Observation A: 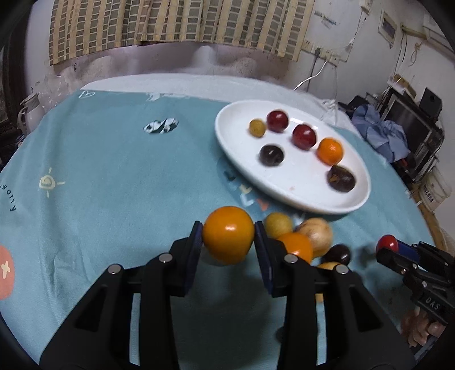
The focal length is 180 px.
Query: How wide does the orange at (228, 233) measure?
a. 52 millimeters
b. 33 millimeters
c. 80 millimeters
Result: b
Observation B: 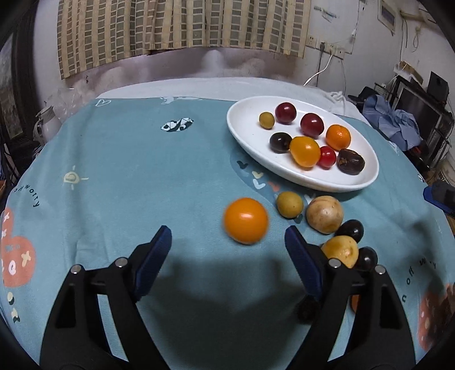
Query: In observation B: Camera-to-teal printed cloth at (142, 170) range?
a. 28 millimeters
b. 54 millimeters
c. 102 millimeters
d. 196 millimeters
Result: d
